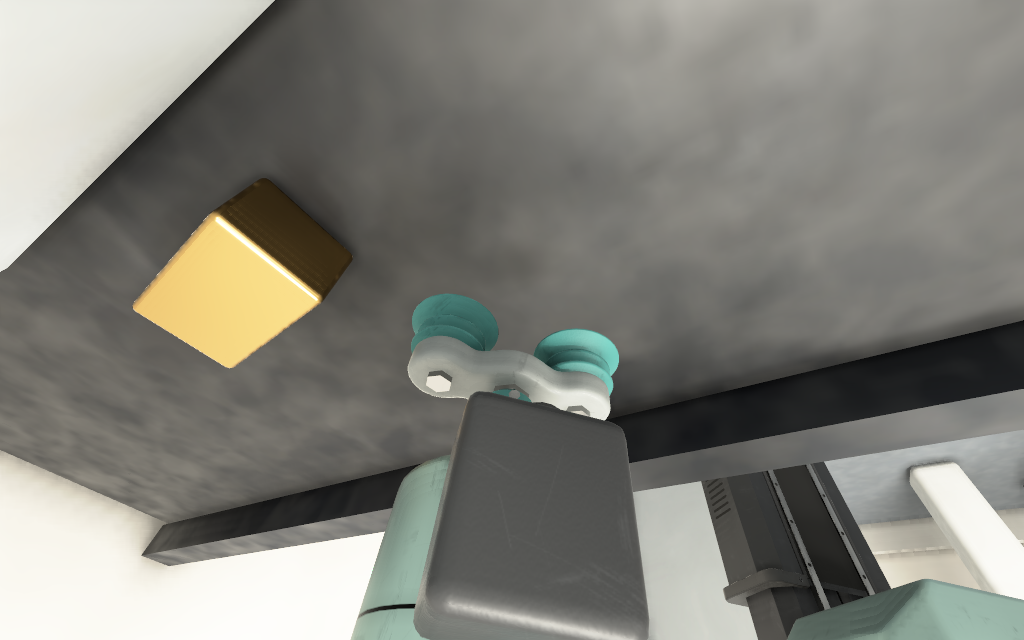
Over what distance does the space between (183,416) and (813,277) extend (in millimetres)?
506

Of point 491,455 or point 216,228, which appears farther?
point 216,228

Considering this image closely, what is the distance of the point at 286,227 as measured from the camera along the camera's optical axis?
8.00 inches

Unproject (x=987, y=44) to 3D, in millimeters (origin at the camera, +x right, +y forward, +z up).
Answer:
(174, 148, 101)

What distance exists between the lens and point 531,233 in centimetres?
21.6

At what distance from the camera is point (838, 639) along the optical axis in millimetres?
408

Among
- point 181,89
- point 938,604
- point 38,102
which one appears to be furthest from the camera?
point 938,604

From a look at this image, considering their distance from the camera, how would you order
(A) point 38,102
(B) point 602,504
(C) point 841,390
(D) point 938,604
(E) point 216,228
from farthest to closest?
(D) point 938,604
(C) point 841,390
(E) point 216,228
(A) point 38,102
(B) point 602,504

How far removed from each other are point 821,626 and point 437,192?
605 mm

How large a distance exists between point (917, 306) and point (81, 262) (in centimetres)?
50.5

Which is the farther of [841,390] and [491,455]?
[841,390]

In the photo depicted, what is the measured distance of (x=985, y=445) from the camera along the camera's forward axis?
5.634 ft

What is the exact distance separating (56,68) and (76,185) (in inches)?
4.88

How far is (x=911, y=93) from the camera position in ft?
0.523

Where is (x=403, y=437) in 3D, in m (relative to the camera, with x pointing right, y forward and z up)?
(-0.097, 0.361, -0.105)

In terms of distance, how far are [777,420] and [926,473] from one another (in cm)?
237.3

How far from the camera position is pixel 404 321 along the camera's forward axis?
267mm

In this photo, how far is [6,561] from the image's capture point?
0.449m

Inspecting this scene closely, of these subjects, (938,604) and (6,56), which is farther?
(938,604)

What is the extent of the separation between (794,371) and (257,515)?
1.833ft

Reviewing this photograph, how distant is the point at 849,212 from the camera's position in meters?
0.192

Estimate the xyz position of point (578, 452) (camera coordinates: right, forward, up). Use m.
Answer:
(0.012, 0.071, -0.023)

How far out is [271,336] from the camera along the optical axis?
0.223 metres
